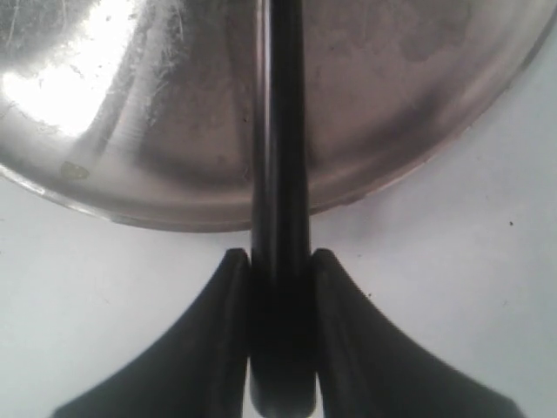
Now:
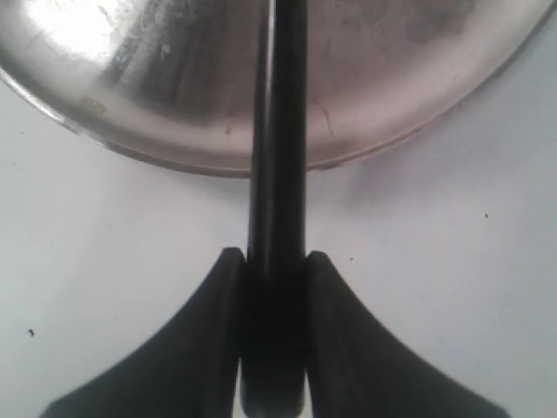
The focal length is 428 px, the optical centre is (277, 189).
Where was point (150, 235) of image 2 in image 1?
[140, 292]
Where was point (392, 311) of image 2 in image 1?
hidden
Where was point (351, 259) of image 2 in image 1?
hidden
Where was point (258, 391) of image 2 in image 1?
on the gripper
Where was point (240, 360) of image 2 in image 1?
on the gripper
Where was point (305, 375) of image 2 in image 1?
on the gripper
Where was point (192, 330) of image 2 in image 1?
on the gripper
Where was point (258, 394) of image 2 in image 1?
on the gripper
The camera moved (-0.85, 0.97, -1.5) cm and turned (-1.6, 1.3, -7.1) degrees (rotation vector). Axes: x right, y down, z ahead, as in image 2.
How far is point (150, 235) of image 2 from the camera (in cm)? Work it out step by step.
Match in image 1: (140, 292)
Lens distortion: small
Corrected for the turn = (140, 292) rotated by (1.6, -1.3, 7.1) degrees = (119, 262)
Shift in x = 119 - 150 = -31 px
Pixels from centre = 119 - 277 = -158 px
Depth = (focal length * move right - pixels from centre * move ahead) / shift = (428 * (-0.85) - (-158) * (-1.5)) / (-31) = (-363.8 - 237) / (-31) = -600.8 / (-31) = 19.4 cm
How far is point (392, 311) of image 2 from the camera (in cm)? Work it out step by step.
Match in image 1: hidden, so can't triangulate
Depth by eye ~ 19.4 cm
